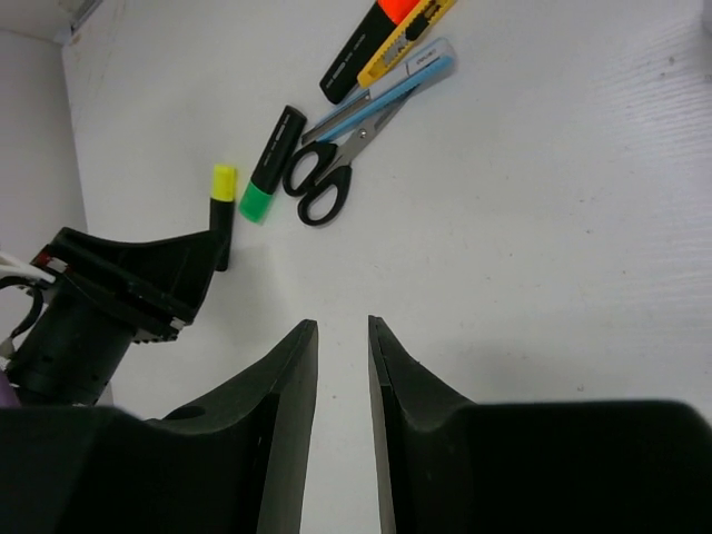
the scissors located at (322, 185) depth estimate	13.7in
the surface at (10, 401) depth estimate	9.6in
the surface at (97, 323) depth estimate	10.8in
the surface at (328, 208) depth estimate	14.0in
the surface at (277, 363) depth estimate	4.0in
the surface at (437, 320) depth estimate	12.1in
